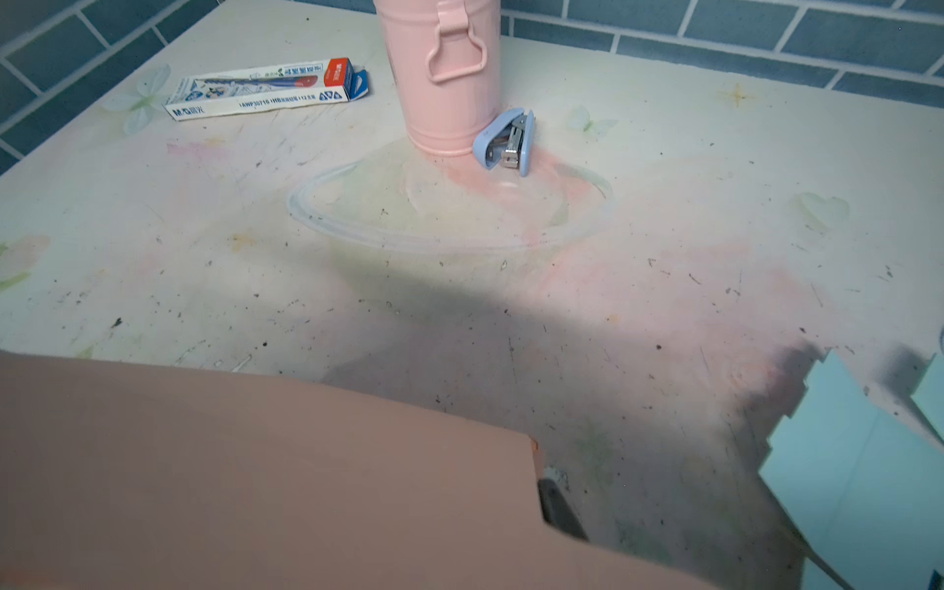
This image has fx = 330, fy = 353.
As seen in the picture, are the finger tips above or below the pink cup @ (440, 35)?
Below.
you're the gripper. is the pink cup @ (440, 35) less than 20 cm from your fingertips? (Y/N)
N.
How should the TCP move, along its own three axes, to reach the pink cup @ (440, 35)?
Left: 2.3 cm / up: 14.0 cm / forward: 21.6 cm.
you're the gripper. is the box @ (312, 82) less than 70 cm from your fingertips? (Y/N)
Y.
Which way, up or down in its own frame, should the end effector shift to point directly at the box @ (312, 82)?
Up.
